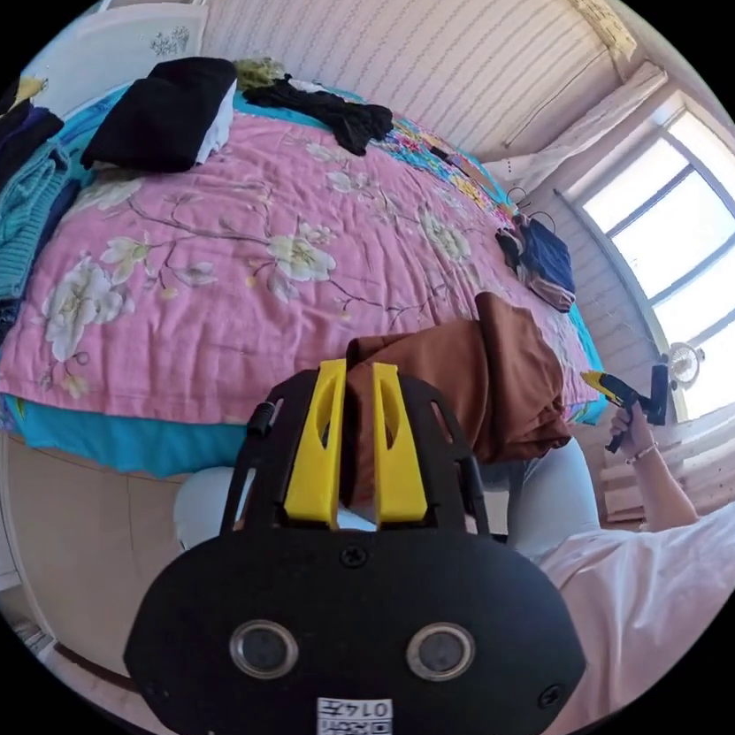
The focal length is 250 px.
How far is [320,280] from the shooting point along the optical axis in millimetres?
297

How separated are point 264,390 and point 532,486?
0.496 m

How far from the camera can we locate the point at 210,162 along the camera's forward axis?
281 mm

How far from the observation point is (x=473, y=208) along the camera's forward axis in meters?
0.743

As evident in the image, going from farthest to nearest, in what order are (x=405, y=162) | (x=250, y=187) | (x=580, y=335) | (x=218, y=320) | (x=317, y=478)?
(x=580, y=335) → (x=405, y=162) → (x=250, y=187) → (x=218, y=320) → (x=317, y=478)

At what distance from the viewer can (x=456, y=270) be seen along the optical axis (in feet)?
1.580

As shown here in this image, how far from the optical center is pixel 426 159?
2.594 ft

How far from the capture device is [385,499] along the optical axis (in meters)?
0.064

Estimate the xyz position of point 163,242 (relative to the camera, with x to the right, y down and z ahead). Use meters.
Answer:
(-0.239, -0.144, 0.206)

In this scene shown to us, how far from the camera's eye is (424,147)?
2.868 ft

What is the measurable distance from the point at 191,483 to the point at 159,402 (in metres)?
0.086

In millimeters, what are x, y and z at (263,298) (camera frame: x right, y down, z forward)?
(-115, -76, 252)

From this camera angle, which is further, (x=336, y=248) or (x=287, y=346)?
(x=336, y=248)

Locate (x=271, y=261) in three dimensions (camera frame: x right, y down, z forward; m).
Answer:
(-0.117, -0.129, 0.270)

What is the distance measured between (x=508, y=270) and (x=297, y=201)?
24.73 inches

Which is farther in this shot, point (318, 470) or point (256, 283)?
point (256, 283)

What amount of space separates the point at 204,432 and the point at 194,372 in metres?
0.058

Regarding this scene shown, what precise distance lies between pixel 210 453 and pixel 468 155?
2.176 metres

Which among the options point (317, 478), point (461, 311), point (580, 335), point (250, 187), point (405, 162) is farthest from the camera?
point (580, 335)

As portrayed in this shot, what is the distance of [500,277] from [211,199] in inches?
26.27

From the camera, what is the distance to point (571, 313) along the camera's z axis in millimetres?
877

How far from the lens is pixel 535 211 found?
4.888 feet
